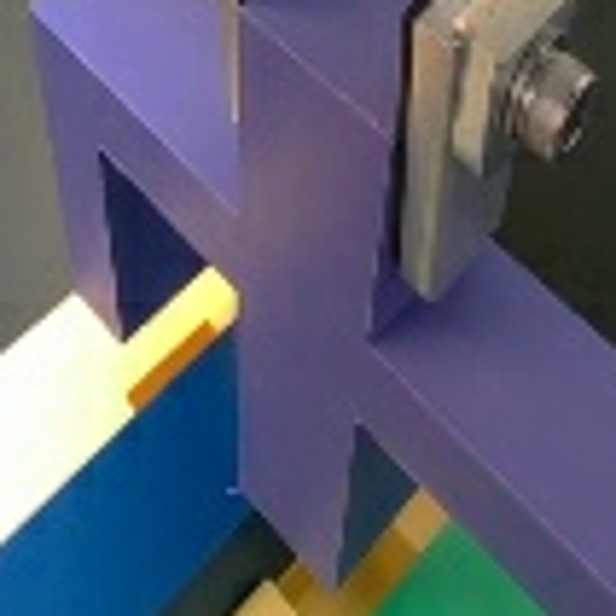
> So how far is pixel (386, 183) from pixel (14, 386)? (in mm) A rough figure will do.
approx 175 mm
> Can you tell how far pixel (351, 171) is from the camera? (in mm) A rough figure will do.
Pixel (351, 171) sits about 133 mm away.
> At what distance from the camera does pixel (136, 554) appear? (in mm) A rough figure will do.
It's about 213 mm away.
> What's the camera's distance to pixel (432, 113)? (in mm) A rough figure will do.
About 117 mm.
> Give the depth of pixel (386, 183) relative to the camera. (in mm) A rough figure will do.
Roughly 129 mm from the viewpoint.
